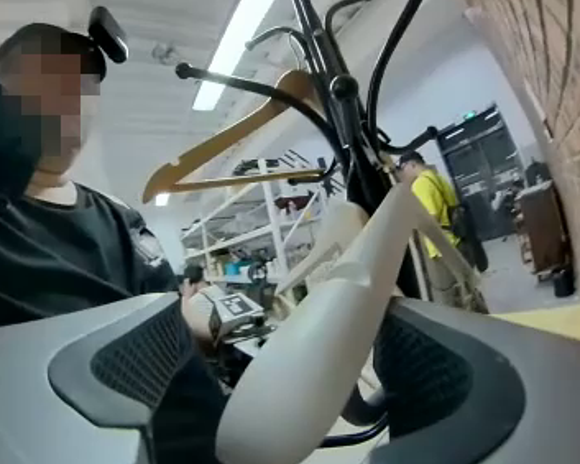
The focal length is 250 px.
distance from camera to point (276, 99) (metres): 0.28
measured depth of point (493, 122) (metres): 3.95
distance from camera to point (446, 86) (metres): 4.09
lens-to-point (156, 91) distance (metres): 1.95
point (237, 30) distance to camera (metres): 1.07
